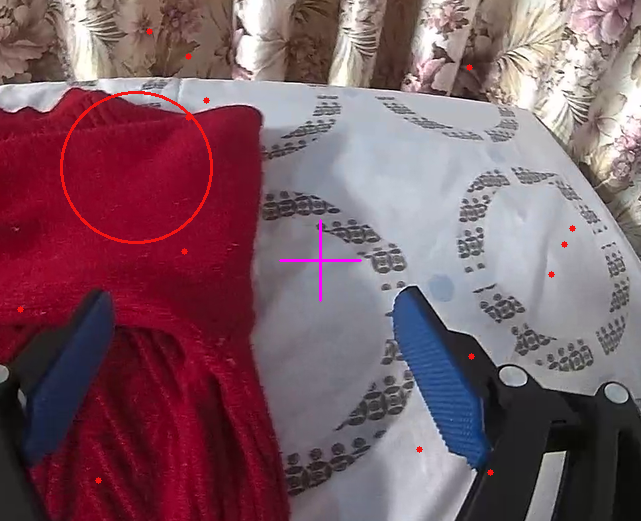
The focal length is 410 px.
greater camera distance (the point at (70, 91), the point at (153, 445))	the point at (70, 91)
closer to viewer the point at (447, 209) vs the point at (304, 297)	the point at (304, 297)
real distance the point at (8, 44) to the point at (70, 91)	30.5 centimeters
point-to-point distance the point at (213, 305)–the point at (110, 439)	7.0 centimeters
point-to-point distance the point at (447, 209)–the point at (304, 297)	12.0 centimeters
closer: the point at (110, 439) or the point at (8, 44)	the point at (110, 439)
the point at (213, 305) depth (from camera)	16.0 centimeters
